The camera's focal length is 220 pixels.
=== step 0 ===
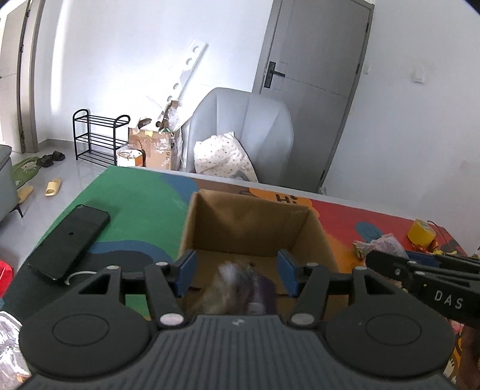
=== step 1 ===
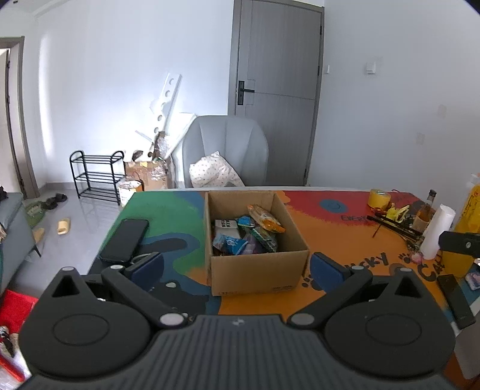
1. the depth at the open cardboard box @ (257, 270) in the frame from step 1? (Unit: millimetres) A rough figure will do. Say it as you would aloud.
three hundred thirty-two millimetres
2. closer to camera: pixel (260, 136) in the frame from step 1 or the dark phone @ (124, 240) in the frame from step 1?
the dark phone @ (124, 240) in the frame from step 1
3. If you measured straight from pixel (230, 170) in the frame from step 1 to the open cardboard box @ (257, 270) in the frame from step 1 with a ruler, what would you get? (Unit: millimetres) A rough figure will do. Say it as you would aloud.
nine hundred forty millimetres
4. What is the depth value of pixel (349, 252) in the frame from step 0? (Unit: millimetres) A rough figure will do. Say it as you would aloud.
three hundred ninety-four millimetres
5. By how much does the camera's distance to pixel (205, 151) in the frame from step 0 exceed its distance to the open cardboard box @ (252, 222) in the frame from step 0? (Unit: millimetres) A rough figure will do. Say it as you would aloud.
six hundred twelve millimetres
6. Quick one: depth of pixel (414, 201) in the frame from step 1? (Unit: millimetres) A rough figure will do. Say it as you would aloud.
seven hundred fifty-two millimetres
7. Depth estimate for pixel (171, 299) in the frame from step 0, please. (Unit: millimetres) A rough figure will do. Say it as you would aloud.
seventy-one millimetres
